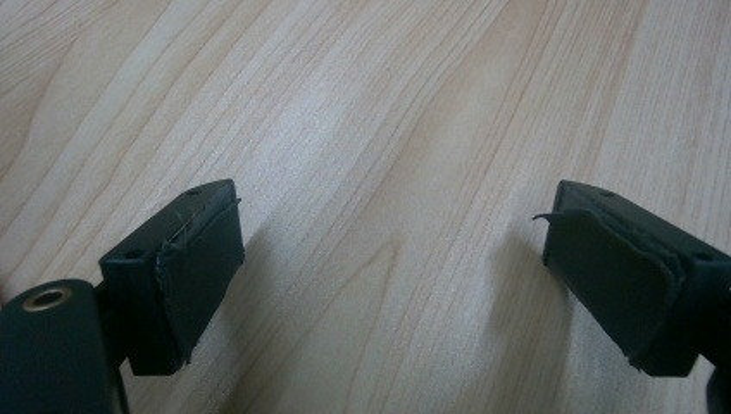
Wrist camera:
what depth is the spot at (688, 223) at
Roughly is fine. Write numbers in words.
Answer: eleven centimetres
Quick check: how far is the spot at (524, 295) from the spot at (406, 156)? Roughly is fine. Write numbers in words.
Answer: five centimetres
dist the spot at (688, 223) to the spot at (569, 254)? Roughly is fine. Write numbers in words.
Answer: five centimetres
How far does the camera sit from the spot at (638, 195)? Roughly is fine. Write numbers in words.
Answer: eleven centimetres
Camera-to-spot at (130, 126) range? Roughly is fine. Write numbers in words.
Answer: twelve centimetres
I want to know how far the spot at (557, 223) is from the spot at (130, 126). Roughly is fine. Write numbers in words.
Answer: thirteen centimetres
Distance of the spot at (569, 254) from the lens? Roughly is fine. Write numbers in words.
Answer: eight centimetres
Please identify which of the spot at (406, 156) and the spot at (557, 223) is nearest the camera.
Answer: the spot at (557, 223)
